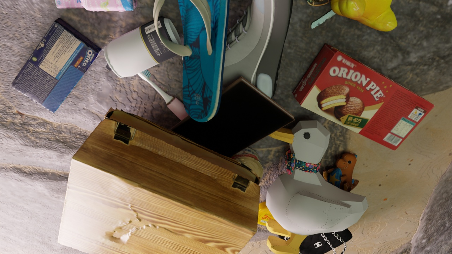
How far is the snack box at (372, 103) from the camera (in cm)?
61.1
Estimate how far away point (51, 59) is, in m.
0.540
